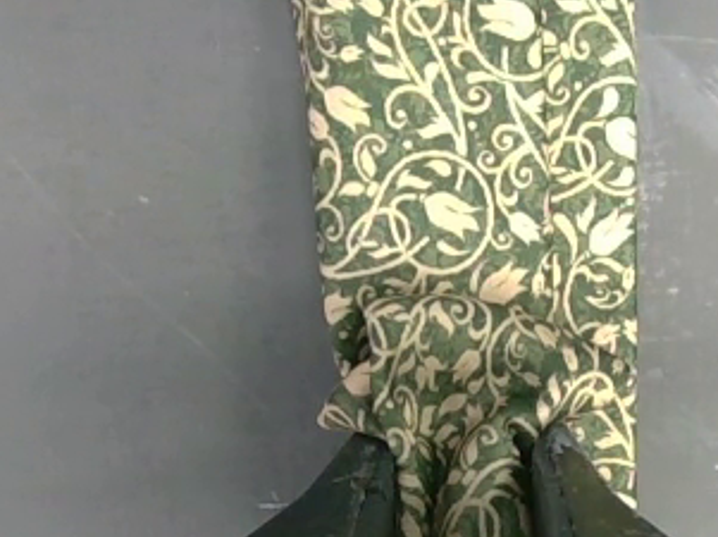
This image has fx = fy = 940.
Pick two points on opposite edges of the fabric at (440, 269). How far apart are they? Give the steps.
Physical size ≈ 4.8 cm
Endpoints: (322, 274), (634, 263)
Apparent size = √((634 - 322)² + (274 - 263)²) = 312 px
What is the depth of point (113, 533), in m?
0.162
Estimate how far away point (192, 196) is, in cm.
14.8
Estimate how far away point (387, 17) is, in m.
0.135
